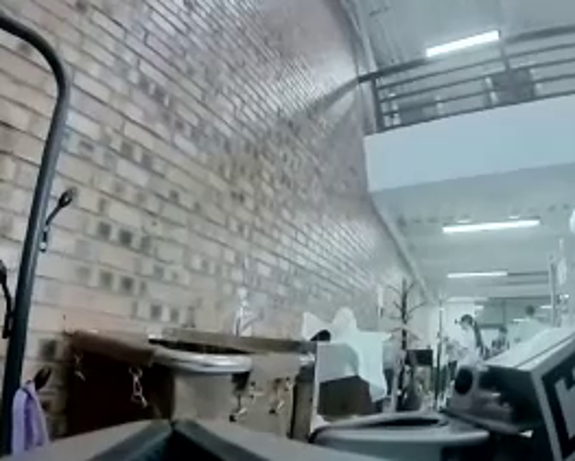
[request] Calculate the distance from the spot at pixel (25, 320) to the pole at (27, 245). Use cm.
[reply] 11.1 cm
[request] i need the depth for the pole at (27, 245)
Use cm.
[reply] 37.2 cm
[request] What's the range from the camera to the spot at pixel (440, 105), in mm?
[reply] 3891 mm
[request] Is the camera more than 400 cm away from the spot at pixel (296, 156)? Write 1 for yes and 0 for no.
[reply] 0
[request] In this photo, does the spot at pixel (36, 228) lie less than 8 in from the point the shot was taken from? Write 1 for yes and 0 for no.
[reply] 0
